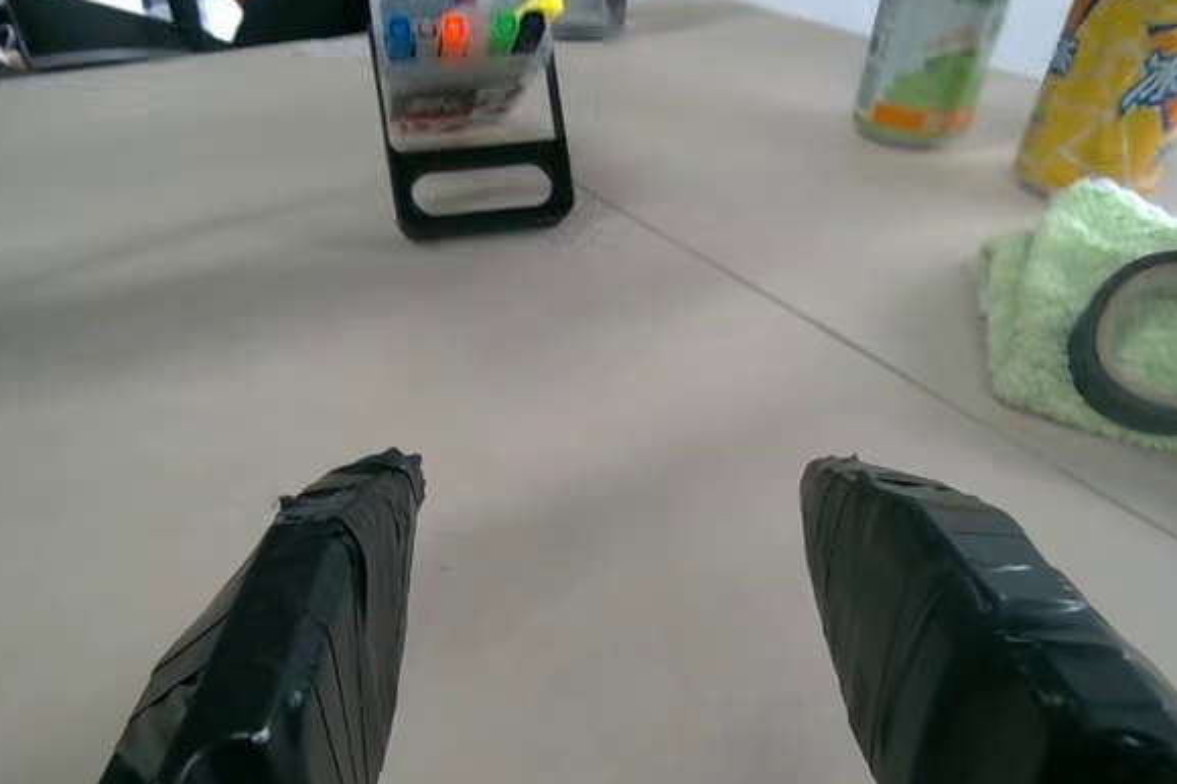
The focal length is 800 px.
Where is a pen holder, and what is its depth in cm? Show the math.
Location: (453, 68)
Opposite edges: (456, 3), (488, 233)
Apparent size = sqrt((488 - 456)**2 + (233 - 3)**2) = 232 px
True size ~ 8.7 cm
Depth = focal length * true size / apparent size = 800 * 8.7 / 232 = 30.0 cm
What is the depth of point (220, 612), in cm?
6.5
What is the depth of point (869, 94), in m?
0.418
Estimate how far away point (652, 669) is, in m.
0.169
